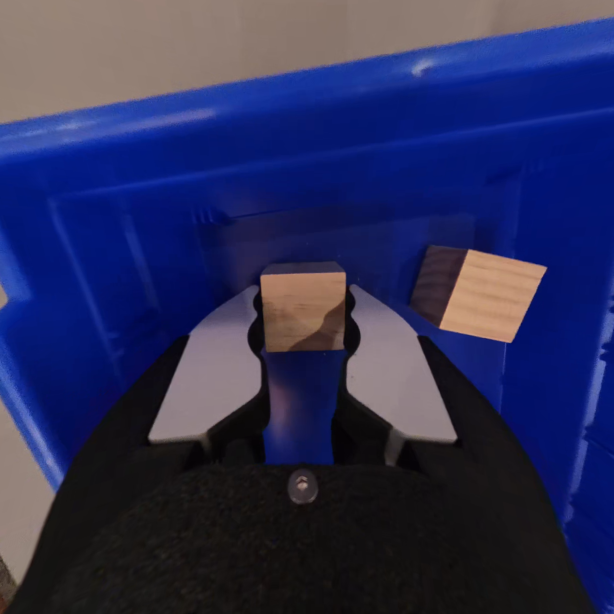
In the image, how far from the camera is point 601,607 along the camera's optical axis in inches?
5.48

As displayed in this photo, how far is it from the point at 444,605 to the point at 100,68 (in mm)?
217

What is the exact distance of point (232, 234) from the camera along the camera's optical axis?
14.7 cm

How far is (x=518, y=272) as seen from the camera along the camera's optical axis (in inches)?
4.61

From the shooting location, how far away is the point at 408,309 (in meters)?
0.163

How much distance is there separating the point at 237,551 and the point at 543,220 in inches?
7.12

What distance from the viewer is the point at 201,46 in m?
0.124

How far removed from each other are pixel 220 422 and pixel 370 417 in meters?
0.038

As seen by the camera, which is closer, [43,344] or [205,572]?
[205,572]

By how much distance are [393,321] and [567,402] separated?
121mm

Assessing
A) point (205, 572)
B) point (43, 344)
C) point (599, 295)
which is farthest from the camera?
point (599, 295)

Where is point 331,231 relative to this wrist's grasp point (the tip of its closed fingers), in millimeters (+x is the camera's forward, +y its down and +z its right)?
(5, -34, 15)

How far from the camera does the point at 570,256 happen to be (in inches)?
4.83

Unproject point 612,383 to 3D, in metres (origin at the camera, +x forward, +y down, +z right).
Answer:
(0.116, 0.035, 0.138)

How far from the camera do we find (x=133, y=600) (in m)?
0.037

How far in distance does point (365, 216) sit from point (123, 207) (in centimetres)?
11.4

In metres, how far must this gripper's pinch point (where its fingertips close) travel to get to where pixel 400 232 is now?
0.065

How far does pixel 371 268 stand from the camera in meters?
0.155

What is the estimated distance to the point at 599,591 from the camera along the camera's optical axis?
0.139m

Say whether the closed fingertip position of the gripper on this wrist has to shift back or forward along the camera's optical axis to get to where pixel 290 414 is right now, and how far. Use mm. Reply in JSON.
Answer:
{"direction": "forward", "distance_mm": 41}

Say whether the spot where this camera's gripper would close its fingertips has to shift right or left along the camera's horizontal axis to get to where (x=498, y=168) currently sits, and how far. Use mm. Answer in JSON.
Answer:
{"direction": "right", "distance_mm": 88}

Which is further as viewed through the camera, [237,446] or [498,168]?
[498,168]

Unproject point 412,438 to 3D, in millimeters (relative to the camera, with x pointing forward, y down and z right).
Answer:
(61, 31, 25)

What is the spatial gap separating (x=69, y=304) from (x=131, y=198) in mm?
37

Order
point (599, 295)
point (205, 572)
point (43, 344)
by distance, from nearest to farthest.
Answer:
point (205, 572)
point (43, 344)
point (599, 295)

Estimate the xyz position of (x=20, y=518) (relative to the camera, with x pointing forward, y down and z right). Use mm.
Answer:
(207, 170, -231)
